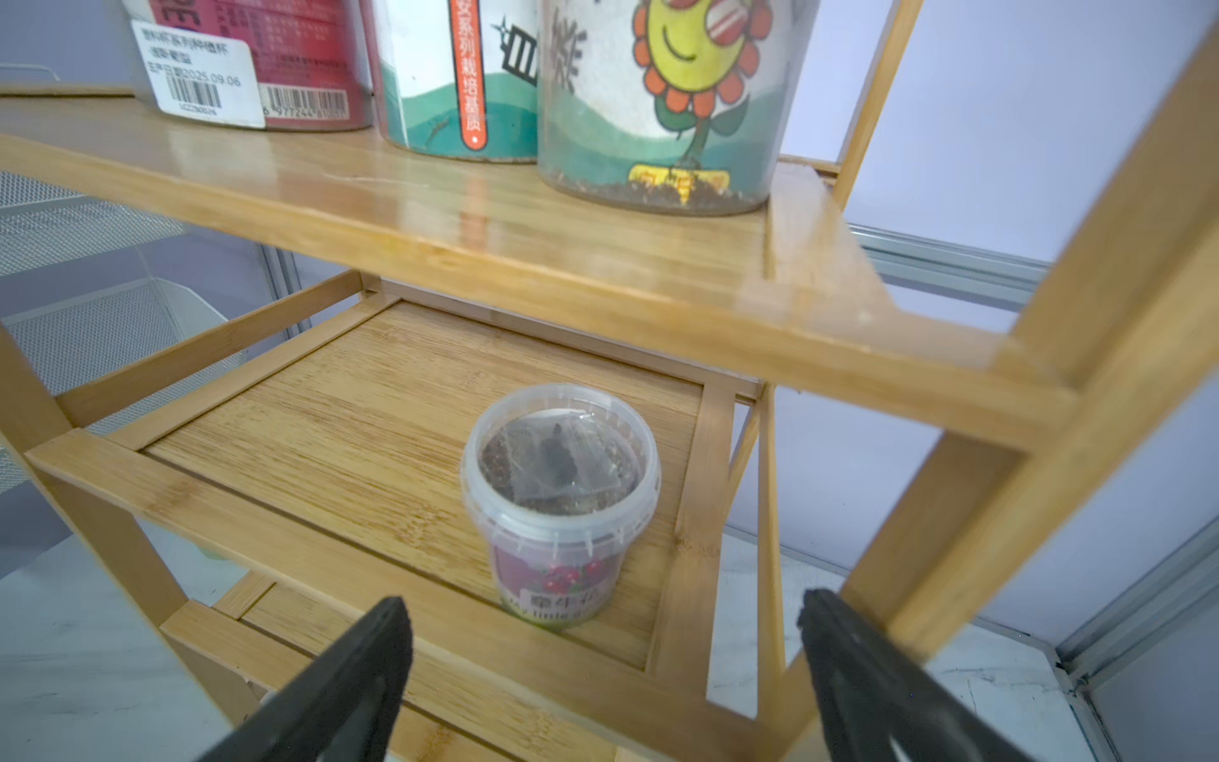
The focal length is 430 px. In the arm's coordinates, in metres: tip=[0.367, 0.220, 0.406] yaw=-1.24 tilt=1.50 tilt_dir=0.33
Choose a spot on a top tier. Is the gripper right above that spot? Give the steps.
Top tier: pixel (662, 303)
Going straight down, the gripper lands at: (604, 615)
Error right in the picture ≈ 0.002 m
Error up in the picture ≈ 0.005 m
Picture right, in the arm's axes = (cos(yaw), sin(yaw)) = (cos(-1.24), sin(-1.24)) = (0.325, -0.946)
Picture up, in the arm's axes = (-sin(yaw), cos(yaw)) = (0.946, 0.325)
Move = error right * picture right + error up * picture up = 0.002 * (0.325, -0.946) + 0.005 * (0.946, 0.325) = (0.005, 0.000) m
Target = tip + move = (0.367, 0.220) + (0.005, 0.000) = (0.372, 0.220) m
Distance to move = sqrt(0.005^2 + 0.000^2) = 0.005 m
Lined up (within 0.02 m)? 0.005 < 0.02, so yes
